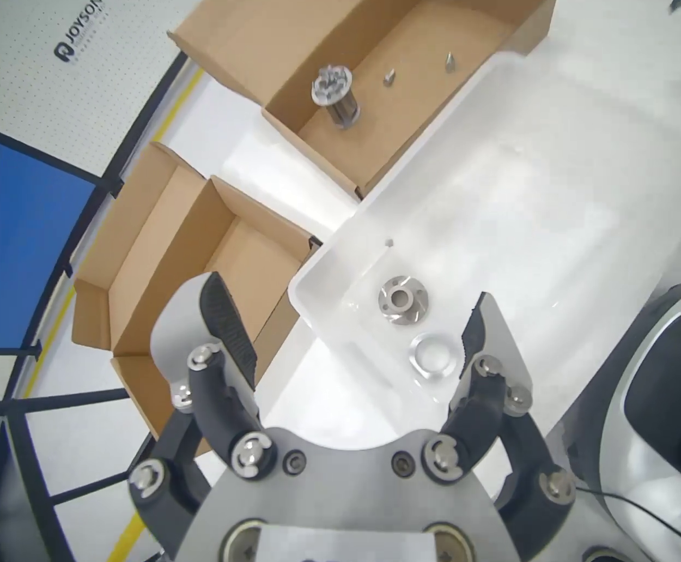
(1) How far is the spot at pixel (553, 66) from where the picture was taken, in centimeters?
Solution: Looks like 27.9 centimeters.
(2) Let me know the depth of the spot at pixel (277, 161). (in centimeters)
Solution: Estimated at 40.7 centimeters.
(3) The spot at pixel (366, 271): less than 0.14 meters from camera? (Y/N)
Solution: N
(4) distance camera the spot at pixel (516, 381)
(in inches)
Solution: It's about 3.3 inches away.
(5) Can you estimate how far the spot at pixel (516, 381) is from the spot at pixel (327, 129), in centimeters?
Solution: Around 40.6 centimeters, point to point.
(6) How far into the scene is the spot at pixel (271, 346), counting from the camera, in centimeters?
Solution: 33.7 centimeters from the camera.
